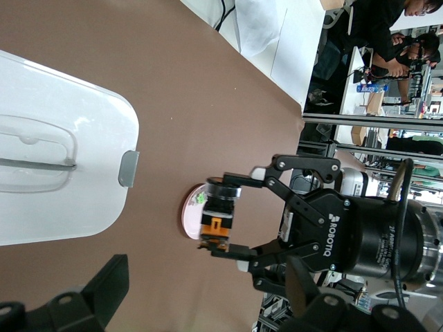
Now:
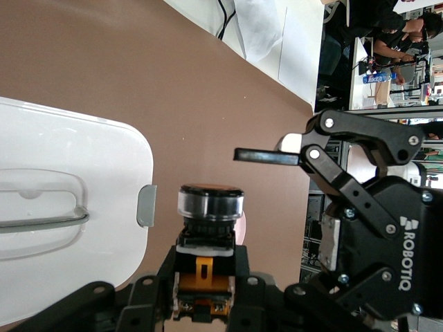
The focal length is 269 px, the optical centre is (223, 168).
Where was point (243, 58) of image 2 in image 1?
[238, 52]
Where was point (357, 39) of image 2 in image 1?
[355, 48]
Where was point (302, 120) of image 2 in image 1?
[289, 118]
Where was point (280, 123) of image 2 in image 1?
[268, 118]
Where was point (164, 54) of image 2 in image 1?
[162, 38]
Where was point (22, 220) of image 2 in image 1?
[19, 161]
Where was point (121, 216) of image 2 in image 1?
[104, 173]
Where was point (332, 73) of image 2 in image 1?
[329, 78]
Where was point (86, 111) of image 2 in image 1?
[83, 79]
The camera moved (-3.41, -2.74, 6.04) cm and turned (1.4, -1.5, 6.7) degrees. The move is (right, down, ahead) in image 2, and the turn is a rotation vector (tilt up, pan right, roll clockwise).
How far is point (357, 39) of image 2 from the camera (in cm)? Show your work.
Same point in image 1: (355, 48)
Lens distortion: small
Without the rotation = (355, 48) rotated by (-1.4, 1.5, -6.7) degrees = (348, 39)
Shift in x = 348 - 357 = -9 px, too small to triangulate
Depth by eye ~ 194.0 cm
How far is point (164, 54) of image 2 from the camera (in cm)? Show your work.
Same point in image 1: (162, 38)
Lens distortion: small
Without the rotation = (162, 38) rotated by (-1.4, 1.5, -6.7) degrees = (156, 54)
Shift in x = 156 - 164 = -8 px, too small to triangulate
Depth by eye ~ 59.6 cm
